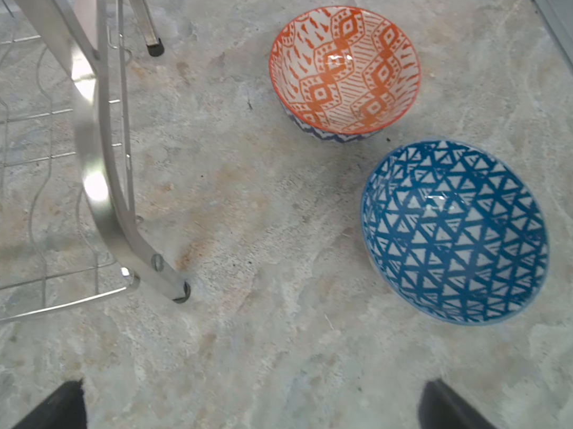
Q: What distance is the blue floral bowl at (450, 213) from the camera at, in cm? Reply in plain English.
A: 27 centimetres or so.
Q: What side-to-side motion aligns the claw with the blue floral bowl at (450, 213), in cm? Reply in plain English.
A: My estimate is 15 centimetres to the right.
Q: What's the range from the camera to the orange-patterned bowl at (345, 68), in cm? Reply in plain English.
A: The depth is 32 centimetres.
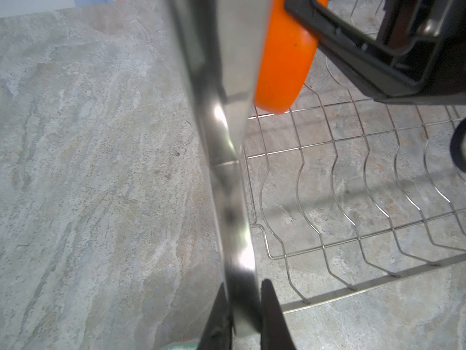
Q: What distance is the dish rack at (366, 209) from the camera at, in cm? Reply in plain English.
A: 23 centimetres or so.
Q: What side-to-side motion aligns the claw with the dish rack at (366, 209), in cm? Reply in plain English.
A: My estimate is 15 centimetres to the right.
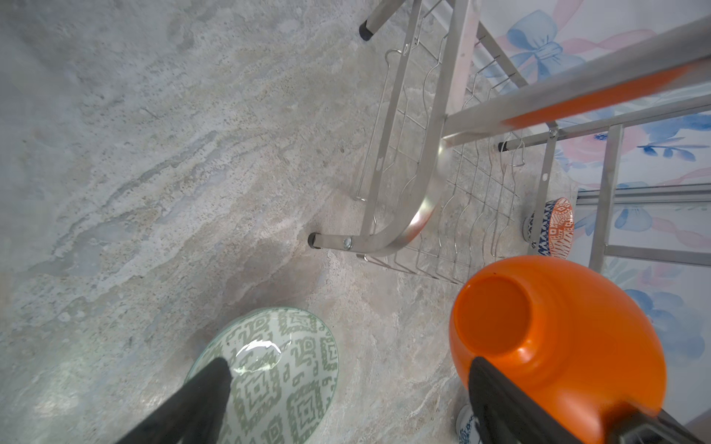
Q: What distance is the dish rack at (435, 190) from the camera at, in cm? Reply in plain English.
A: 14 centimetres or so.
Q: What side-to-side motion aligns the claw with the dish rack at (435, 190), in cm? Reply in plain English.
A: My estimate is 5 centimetres to the right.
